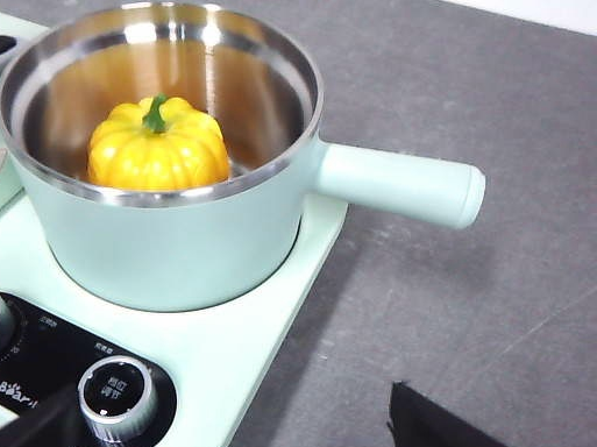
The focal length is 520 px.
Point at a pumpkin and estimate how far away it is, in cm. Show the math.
Pixel: (158, 146)
Opposite edges: (89, 143), (225, 143)
Apparent span = 225 − 89 = 136 px
True span ≈ 7.6 cm
Depth = focal length × true span / apparent span = 520 × 7.6 / 136 = 29.1 cm
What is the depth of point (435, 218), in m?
0.255
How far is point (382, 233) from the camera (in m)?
0.391
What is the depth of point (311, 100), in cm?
26.0
